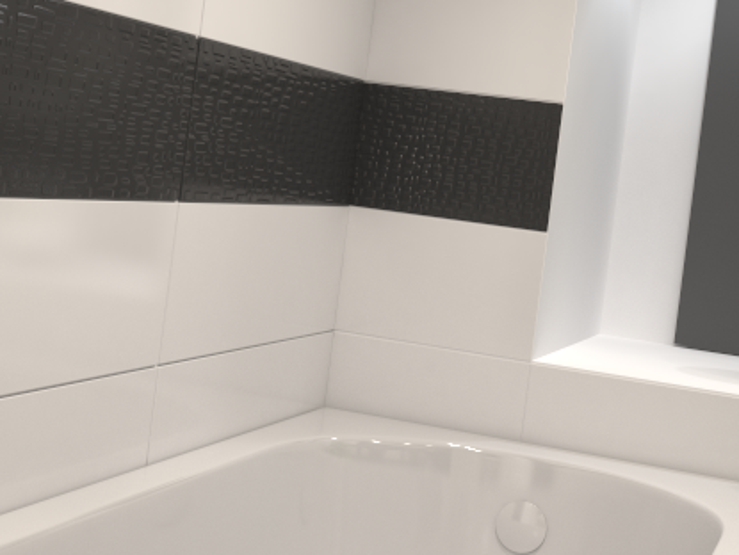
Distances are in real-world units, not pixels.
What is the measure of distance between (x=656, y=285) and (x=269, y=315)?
4.55ft

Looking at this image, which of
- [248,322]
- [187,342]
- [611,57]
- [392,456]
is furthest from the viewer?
[611,57]

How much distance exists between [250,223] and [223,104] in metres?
0.29

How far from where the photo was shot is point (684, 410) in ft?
10.8

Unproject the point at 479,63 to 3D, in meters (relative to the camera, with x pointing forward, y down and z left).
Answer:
(3.41, -0.47, -0.24)

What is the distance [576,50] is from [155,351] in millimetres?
1255

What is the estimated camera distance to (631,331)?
418 centimetres

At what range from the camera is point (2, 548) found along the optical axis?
2104 mm

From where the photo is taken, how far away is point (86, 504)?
2372mm

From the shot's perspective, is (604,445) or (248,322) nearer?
(248,322)

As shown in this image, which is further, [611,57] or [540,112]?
[611,57]

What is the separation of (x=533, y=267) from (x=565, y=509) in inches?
20.4

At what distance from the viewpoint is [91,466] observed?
98.7 inches

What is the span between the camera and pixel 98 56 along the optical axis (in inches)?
91.5

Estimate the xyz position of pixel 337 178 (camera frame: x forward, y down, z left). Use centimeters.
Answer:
(341, -21, 7)

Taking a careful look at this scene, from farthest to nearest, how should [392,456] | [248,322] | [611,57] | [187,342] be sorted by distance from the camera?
[611,57], [392,456], [248,322], [187,342]

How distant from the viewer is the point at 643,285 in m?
4.16

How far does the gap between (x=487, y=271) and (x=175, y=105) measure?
41.1 inches

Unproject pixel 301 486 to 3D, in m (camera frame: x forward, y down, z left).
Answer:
(3.12, 0.41, 0.13)

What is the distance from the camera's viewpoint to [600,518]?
10.4ft

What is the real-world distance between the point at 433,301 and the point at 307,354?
0.30 metres

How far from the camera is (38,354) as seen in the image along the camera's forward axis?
2292 millimetres

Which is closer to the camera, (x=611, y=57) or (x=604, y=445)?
(x=604, y=445)
